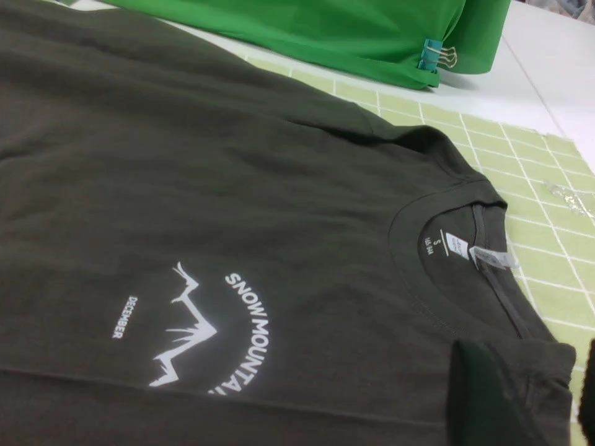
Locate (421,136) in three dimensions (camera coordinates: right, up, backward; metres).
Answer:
(0.107, 0.075, -0.479)

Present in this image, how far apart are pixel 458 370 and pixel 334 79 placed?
0.489 metres

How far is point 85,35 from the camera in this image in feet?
1.619

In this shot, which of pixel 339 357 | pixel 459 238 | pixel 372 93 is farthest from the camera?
pixel 372 93

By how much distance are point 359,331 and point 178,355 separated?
9.4 centimetres

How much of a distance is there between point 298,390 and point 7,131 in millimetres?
250

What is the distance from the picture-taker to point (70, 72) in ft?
1.416

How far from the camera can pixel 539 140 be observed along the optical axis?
54.6 cm

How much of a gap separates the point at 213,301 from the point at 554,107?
0.506 meters

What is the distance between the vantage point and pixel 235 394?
255 mm

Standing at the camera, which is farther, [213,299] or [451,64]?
[451,64]

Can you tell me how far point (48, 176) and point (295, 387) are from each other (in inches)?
7.62

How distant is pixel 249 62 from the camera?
552mm

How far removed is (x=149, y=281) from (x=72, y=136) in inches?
5.48

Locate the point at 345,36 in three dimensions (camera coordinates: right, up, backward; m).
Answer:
(0.050, 0.194, -0.589)

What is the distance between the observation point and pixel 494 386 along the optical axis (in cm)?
8.8

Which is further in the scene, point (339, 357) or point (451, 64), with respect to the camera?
point (451, 64)

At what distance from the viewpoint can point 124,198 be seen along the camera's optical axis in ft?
1.117

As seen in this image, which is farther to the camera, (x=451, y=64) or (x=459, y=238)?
(x=451, y=64)

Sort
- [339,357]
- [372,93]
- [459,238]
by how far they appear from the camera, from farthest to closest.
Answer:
1. [372,93]
2. [459,238]
3. [339,357]

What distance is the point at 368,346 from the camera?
0.958ft

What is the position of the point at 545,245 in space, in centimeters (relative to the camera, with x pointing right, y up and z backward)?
(18.2, -1.7, -40.3)

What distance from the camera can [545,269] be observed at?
14.96 inches
